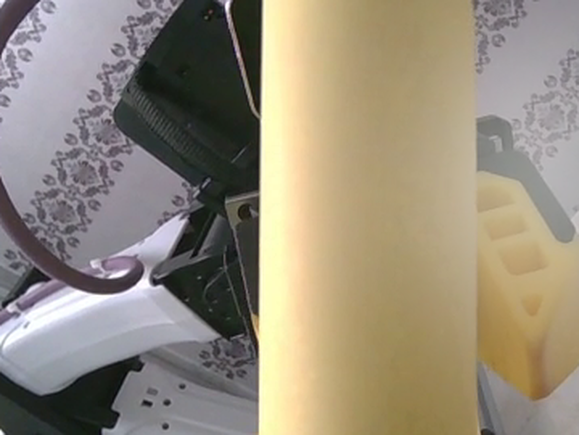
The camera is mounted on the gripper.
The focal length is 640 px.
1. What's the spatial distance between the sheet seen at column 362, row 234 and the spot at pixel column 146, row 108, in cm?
22.1
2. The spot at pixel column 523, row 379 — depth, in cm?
13.9
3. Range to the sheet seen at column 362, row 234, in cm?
5.8
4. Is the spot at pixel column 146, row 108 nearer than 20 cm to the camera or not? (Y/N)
N.
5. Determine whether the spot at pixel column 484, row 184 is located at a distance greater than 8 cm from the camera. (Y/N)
Y.
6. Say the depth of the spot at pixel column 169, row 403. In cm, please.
46.4
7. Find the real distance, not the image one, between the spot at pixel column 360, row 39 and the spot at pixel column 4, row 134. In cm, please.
75.5
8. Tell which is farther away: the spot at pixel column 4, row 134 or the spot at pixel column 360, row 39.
spot at pixel column 4, row 134
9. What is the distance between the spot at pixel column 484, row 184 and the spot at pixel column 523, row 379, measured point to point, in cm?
5.6
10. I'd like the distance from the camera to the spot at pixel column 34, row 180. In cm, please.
76.1
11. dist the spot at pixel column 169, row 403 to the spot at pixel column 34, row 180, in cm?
40.1
